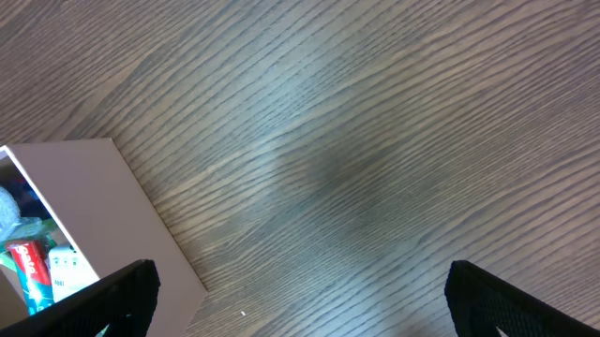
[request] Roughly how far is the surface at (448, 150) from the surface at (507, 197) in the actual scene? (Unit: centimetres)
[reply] Around 7.4 cm.
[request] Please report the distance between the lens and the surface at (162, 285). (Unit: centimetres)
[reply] The depth is 25.7 cm.
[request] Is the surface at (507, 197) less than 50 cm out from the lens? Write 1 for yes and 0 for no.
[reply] 1
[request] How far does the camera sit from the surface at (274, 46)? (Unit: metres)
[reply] The camera is 0.278 m from the surface at (274, 46).
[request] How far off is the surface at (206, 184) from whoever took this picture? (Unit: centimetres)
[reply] Roughly 29.9 cm from the viewpoint.
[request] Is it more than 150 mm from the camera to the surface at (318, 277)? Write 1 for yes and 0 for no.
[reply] 1
